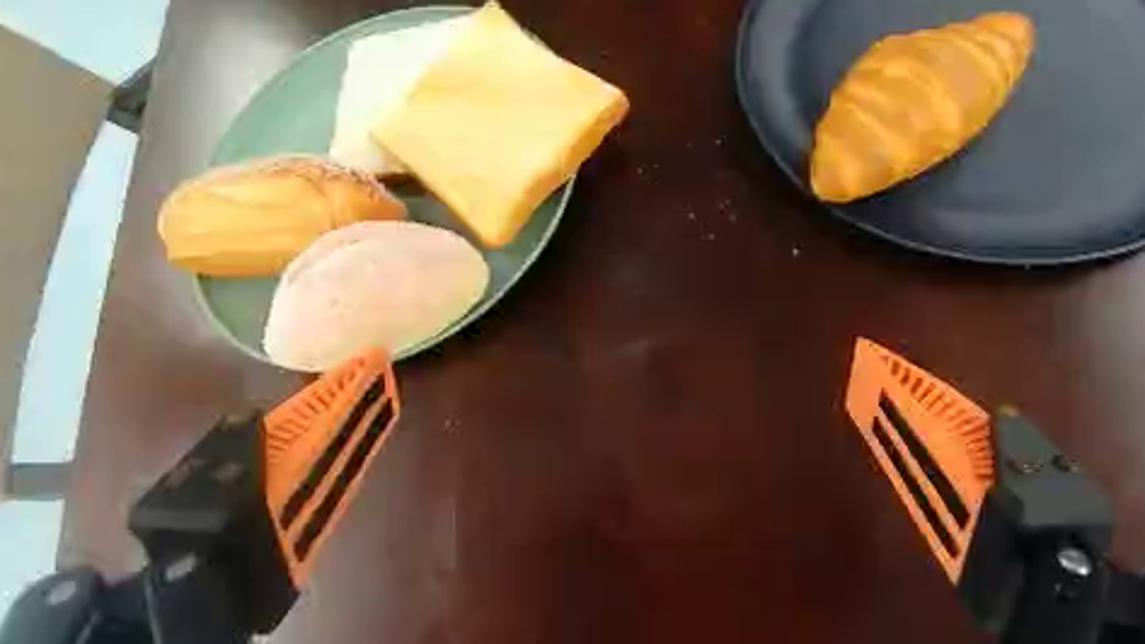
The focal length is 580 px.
Check the length of the croissant. I need it in millimeters. Digits only.
128
What's the minimum gripper opening that fits around the croissant in millimeters? Digits only.
68
At what distance from the camera does the croissant appear in millimeters? Digits only.
267
